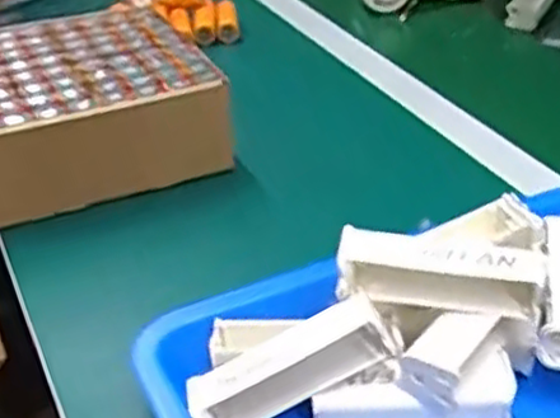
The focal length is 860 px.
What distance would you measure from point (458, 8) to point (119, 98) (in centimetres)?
57.4

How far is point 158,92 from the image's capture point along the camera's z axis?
64.2cm

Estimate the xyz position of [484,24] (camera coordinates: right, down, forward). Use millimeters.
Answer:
(251, -227, 1049)

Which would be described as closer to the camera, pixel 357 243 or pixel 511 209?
pixel 357 243

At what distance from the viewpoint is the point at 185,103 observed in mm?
640

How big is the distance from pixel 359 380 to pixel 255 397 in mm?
53

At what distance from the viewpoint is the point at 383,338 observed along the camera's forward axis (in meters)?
0.41

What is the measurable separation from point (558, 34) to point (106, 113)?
0.66 metres

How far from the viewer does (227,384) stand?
42.1 cm

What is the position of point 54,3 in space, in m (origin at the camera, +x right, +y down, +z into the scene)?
(-0.307, -0.282, 1.231)

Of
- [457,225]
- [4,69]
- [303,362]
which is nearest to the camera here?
[303,362]

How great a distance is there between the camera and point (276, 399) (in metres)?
0.42

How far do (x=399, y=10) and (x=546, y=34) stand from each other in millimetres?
194

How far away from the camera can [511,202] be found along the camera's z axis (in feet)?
1.63

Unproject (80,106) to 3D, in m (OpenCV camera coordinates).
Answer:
(-0.139, -0.072, 0.624)

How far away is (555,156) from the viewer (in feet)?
3.88

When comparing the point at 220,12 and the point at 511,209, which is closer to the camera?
the point at 511,209

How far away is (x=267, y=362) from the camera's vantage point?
415mm

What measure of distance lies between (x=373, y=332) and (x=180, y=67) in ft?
1.16

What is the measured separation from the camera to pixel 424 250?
424mm

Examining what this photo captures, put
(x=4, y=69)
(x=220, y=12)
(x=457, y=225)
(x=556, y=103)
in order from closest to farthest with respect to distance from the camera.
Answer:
(x=457, y=225) < (x=4, y=69) < (x=220, y=12) < (x=556, y=103)
